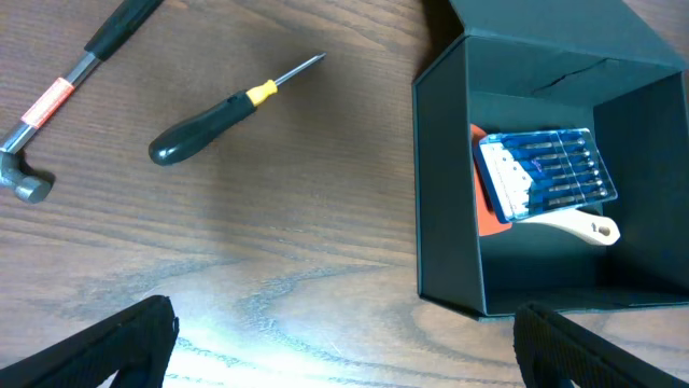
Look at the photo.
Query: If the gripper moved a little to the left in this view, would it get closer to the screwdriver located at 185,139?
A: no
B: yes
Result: B
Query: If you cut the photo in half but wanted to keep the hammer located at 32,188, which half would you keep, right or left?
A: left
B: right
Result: A
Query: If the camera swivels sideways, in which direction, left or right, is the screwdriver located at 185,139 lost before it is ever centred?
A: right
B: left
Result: A
